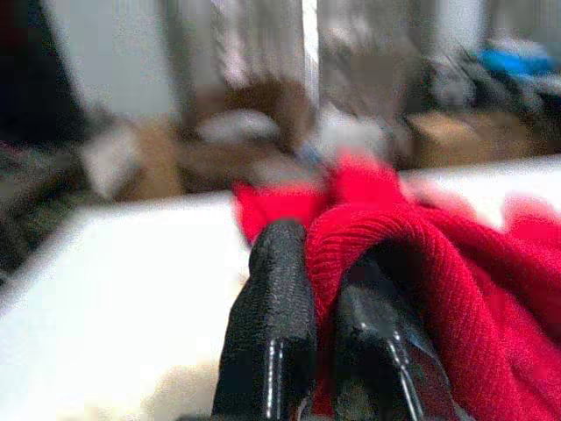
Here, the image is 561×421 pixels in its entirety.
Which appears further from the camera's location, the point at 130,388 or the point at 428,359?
the point at 130,388

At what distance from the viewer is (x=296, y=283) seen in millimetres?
60

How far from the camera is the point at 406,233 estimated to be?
69 mm

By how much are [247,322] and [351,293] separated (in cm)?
1.9

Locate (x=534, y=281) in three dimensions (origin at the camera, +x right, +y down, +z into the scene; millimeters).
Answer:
(61, 17, 86)

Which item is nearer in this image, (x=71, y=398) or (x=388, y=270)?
(x=388, y=270)

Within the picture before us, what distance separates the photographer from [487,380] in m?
0.064

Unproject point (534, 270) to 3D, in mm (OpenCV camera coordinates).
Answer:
(60, 15, 85)

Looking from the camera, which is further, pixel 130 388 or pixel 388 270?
pixel 130 388

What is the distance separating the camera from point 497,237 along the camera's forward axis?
0.088 meters

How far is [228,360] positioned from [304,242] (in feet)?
0.082

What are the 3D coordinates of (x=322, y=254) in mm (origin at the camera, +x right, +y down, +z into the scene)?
(7, 8, 66)

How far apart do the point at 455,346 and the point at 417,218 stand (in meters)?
0.024

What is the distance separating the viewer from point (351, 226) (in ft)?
0.222

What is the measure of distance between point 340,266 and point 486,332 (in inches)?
1.15

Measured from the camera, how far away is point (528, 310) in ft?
0.294

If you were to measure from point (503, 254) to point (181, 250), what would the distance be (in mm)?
465

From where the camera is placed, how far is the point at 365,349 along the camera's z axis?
5.7cm

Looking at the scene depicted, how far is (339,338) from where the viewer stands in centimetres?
6.0

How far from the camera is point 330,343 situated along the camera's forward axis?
6.6 cm

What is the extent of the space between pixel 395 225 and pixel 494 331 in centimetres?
2.7
